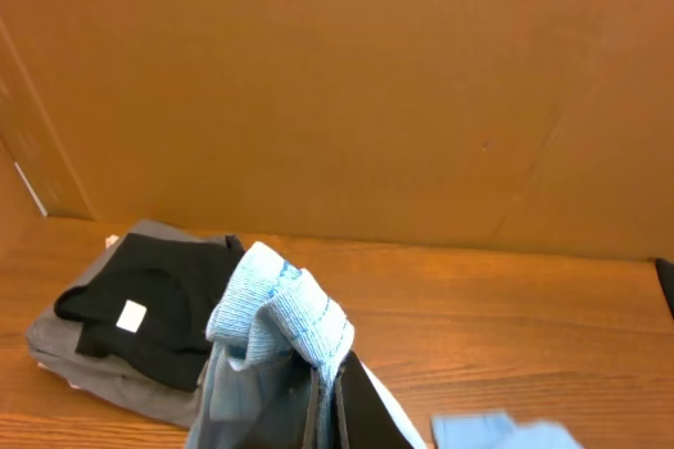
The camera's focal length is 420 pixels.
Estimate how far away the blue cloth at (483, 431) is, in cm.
64.7
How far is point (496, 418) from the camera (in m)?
0.62
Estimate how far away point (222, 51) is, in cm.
58.4
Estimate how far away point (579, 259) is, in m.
0.87
